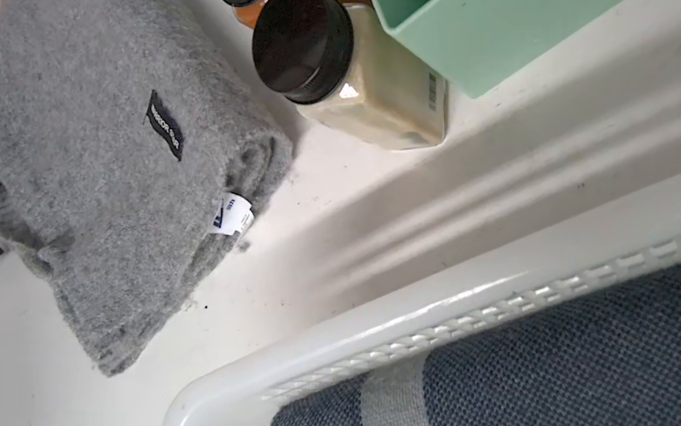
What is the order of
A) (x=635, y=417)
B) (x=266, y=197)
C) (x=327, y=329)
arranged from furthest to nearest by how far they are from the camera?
(x=266, y=197)
(x=327, y=329)
(x=635, y=417)

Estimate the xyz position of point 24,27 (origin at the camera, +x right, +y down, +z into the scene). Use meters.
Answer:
(-0.241, -0.134, 0.467)

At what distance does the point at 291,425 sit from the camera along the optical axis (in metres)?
0.222

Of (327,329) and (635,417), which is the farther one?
(327,329)

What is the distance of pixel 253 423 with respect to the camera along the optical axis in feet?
0.789

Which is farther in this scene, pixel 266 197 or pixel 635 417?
pixel 266 197

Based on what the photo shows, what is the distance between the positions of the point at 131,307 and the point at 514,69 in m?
0.299

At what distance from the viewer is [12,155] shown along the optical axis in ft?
1.525

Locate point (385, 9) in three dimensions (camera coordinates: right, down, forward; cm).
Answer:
(2.1, -7.8, 21.3)

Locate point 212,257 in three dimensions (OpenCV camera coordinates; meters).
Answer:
(-0.083, 0.030, 0.364)

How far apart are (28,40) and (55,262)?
0.556 feet

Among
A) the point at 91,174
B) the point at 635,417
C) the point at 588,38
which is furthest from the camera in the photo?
the point at 91,174

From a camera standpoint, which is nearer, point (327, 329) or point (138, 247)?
point (327, 329)

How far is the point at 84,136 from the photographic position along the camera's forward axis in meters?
0.405

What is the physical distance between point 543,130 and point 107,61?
0.303 m

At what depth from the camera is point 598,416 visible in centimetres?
14.8

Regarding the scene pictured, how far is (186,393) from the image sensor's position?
239 millimetres

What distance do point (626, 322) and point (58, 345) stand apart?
480 mm

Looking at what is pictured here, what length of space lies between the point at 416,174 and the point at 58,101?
287 millimetres

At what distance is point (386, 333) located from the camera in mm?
182

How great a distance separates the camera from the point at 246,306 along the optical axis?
360 mm

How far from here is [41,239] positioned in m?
0.434
